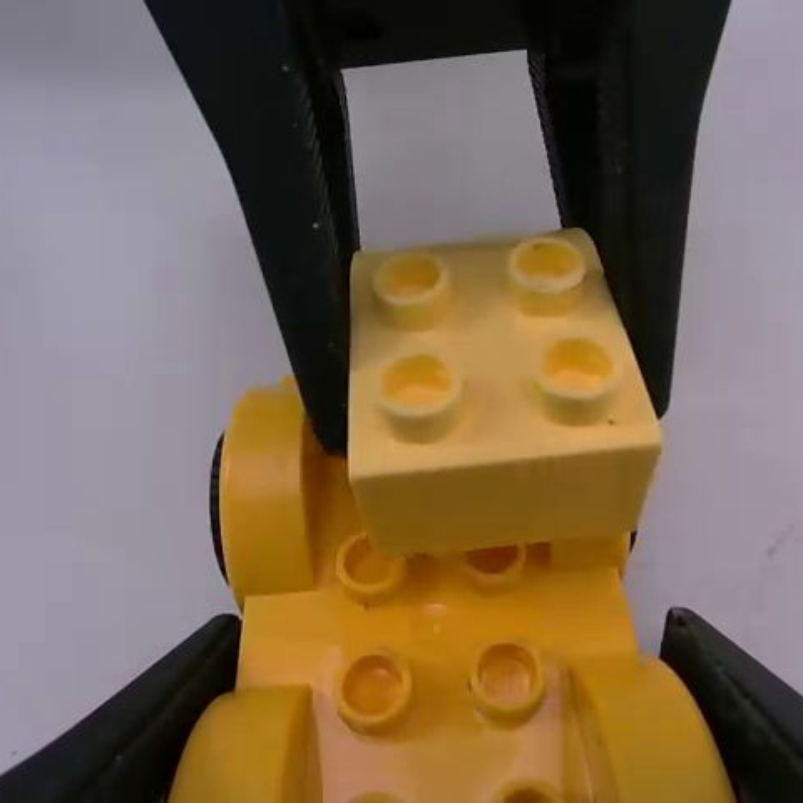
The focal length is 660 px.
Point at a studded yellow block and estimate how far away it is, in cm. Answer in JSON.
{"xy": [504, 427], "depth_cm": 7.1}
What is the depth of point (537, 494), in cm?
7.3
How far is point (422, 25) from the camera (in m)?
0.12
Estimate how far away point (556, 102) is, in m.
0.10
